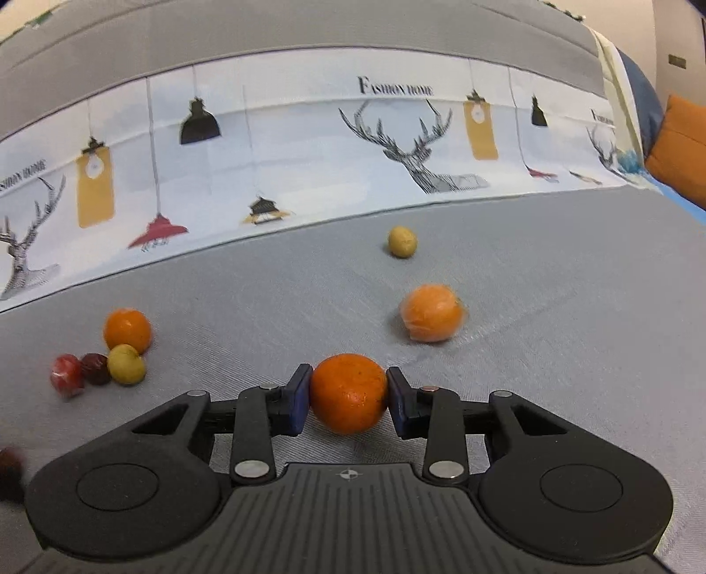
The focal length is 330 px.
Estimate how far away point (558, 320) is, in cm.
21.5
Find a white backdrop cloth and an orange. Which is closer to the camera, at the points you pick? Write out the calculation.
White backdrop cloth: at (309, 146), depth ≈ 42.8 cm
Orange: at (349, 393), depth ≈ 12.0 cm
Compare the depths: 12.0 < 42.8
Closer to the camera: orange
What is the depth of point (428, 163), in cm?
47.5
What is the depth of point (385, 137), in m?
0.458
